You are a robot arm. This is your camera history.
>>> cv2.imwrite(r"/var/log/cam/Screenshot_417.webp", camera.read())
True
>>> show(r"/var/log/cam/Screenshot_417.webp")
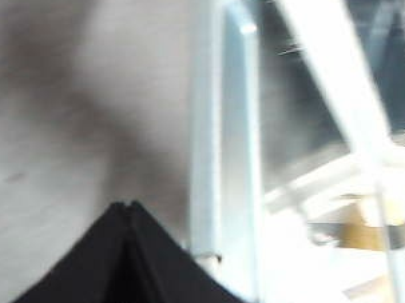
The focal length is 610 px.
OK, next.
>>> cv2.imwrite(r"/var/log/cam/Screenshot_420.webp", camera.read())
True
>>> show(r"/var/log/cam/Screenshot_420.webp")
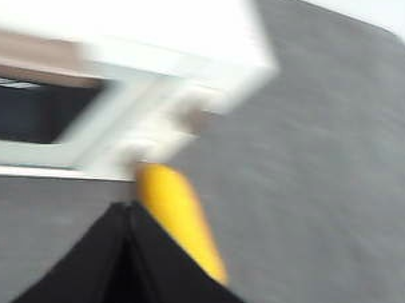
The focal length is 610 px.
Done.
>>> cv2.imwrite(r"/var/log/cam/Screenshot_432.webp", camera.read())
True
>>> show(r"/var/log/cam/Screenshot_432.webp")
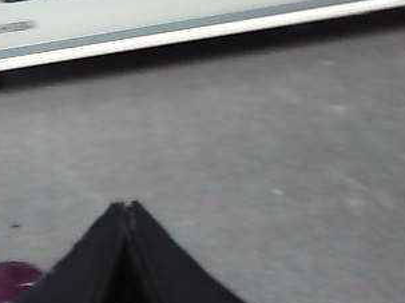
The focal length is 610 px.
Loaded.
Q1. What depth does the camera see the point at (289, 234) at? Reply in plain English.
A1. Close to 11.5 in.

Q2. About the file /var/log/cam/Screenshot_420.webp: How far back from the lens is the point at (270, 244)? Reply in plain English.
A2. The depth is 25.8 in.

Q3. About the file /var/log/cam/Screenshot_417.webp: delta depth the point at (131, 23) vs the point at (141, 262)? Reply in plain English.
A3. 5.4 in, approximately.

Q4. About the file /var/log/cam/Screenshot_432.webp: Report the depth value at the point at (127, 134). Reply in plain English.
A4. The depth is 14.1 in.

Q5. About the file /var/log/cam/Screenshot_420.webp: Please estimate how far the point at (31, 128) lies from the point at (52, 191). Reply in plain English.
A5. 4.1 in

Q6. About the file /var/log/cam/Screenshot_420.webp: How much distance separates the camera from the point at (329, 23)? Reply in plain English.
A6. 40.2 in, roughly.

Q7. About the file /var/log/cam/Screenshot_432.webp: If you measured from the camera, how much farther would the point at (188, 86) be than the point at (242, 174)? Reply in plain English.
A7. The point at (188, 86) sits 2.8 in further back.

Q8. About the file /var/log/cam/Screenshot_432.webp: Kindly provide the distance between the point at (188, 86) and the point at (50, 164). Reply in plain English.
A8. 4.3 in or so.

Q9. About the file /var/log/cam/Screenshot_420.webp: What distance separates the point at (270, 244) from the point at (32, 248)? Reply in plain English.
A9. About 10.7 in, straight-line.

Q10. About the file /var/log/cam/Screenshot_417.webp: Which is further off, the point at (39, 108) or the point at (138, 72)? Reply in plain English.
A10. the point at (138, 72)

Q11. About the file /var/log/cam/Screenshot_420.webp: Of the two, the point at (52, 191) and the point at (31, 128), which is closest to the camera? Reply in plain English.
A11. The point at (31, 128) is in front.

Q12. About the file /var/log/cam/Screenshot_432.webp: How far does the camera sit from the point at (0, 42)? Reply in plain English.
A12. 14.6 in, roughly.

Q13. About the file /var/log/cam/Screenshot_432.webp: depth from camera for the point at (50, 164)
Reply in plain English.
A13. The depth is 13.4 in.

